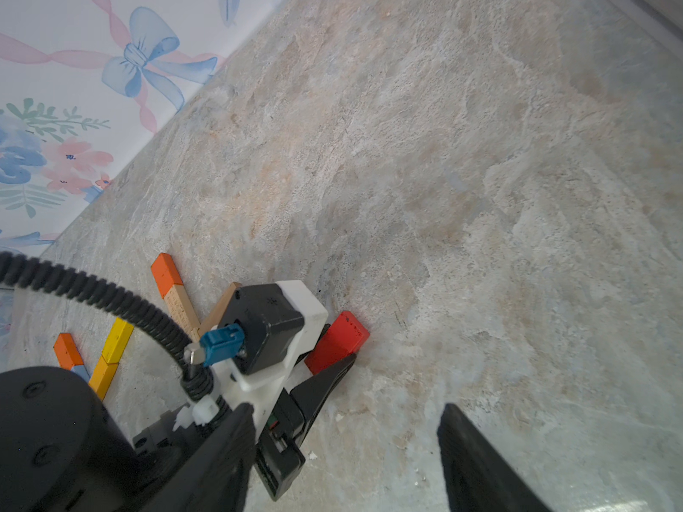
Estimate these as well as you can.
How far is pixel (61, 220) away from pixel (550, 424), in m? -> Approximately 0.909 metres.
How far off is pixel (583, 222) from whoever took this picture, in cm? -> Approximately 20.3 centimetres.
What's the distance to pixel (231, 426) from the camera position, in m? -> Approximately 0.083 metres.
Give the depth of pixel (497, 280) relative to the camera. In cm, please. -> Approximately 22.2 centimetres.
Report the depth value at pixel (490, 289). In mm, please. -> Approximately 223 millimetres.
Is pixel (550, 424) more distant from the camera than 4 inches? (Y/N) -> Y.
